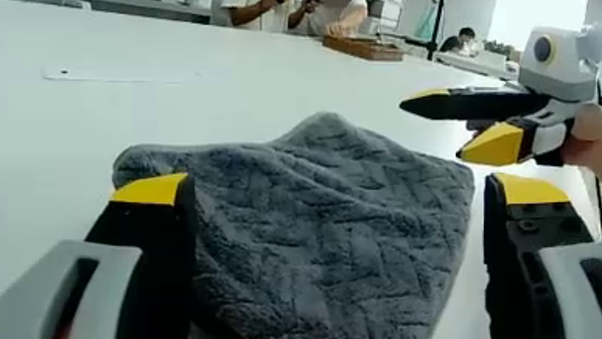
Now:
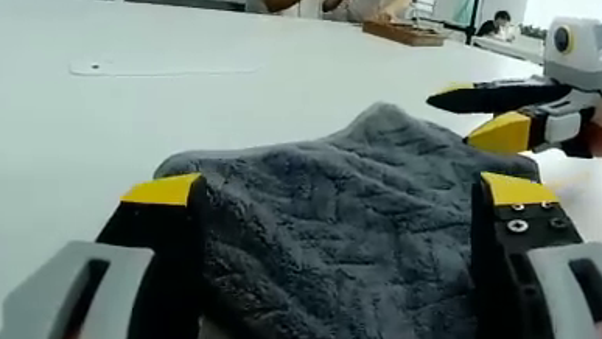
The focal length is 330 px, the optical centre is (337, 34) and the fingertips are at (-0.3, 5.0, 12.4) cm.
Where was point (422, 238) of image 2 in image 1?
[343, 228]
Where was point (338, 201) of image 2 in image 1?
[271, 193]
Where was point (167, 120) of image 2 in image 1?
[130, 122]
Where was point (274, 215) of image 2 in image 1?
[214, 201]
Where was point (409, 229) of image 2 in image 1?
[332, 219]
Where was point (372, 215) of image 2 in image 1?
[301, 206]
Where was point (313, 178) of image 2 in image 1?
[251, 172]
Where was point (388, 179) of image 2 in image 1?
[319, 178]
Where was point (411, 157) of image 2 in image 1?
[346, 161]
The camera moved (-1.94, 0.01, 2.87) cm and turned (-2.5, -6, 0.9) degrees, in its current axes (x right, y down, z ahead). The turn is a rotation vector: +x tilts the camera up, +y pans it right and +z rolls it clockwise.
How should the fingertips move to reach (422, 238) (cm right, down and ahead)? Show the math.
Match in image 1: (343, 228)
Lens distortion: too large to triangulate
Estimated depth ≈ 13.5 cm
Right of the camera ≈ 4.2 cm
Down from the camera ≈ 10.0 cm
Offset = (right, down, depth) - fingertips = (4.2, 10.0, 13.5) - (-0.3, 5.0, 12.4) = (4.5, 5.0, 1.1) cm
Between the fingers? no
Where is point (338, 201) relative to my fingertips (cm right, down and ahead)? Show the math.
Match in image 1: (271, 193)
Lens distortion: too large to triangulate
Estimated depth ≈ 15.5 cm
Right of the camera ≈ 0.1 cm
Down from the camera ≈ 8.6 cm
Offset = (right, down, depth) - fingertips = (0.1, 8.6, 15.5) - (-0.3, 5.0, 12.4) = (0.4, 3.6, 3.1) cm
Between the fingers? no
